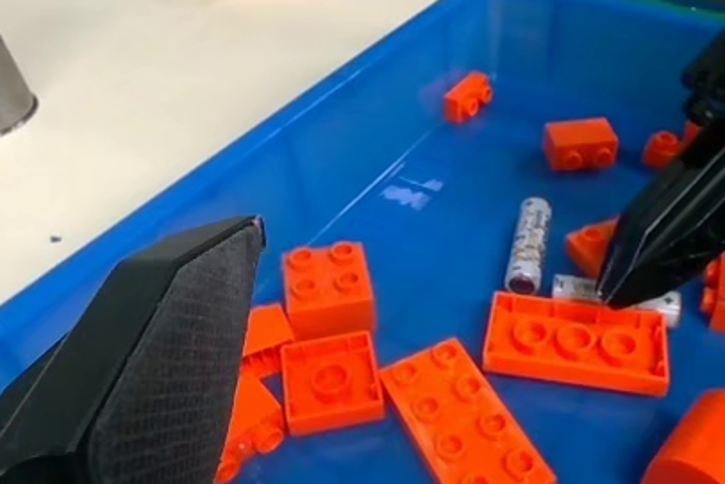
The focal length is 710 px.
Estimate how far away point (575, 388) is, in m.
0.234
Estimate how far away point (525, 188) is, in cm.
31.8
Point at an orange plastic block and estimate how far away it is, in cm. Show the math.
Pixel: (488, 470)
Opposite edges: (424, 456), (506, 410)
Apparent size = sqrt((506 - 424)**2 + (456 - 410)**2) = 94 px
Actual size ~ 2.8 cm
Distance from the camera = focal length * actual size / apparent size = 710 * 2.8 / 94 = 21.1 cm
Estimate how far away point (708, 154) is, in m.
0.222
